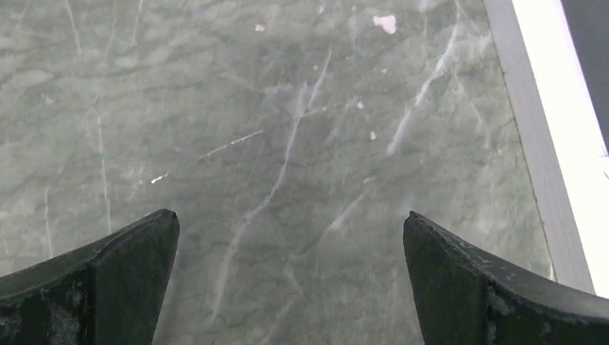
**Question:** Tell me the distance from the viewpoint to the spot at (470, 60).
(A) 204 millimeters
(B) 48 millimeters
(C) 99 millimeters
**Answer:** (A) 204 millimeters

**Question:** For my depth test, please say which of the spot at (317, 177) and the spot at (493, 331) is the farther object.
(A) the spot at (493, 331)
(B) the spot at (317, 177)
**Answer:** (B) the spot at (317, 177)

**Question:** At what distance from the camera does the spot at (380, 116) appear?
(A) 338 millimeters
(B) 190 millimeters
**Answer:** (B) 190 millimeters

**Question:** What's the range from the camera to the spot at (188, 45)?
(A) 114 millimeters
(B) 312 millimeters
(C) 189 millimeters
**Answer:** (C) 189 millimeters

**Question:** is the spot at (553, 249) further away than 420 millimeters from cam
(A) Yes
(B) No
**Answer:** (B) No

